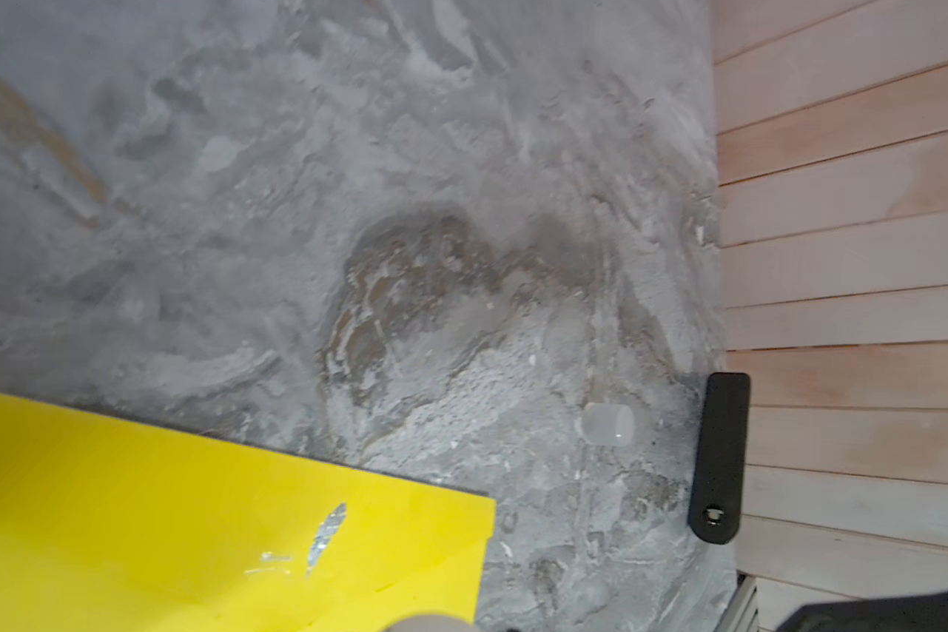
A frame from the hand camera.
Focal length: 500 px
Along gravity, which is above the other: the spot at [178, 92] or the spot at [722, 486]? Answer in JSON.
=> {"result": "spot at [722, 486]"}
